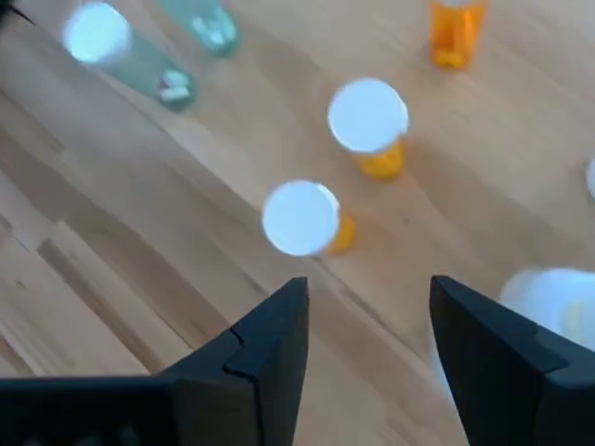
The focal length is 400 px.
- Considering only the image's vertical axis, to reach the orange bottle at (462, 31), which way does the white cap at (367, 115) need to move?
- up
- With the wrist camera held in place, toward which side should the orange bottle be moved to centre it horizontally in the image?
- left
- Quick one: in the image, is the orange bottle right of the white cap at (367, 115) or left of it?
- right
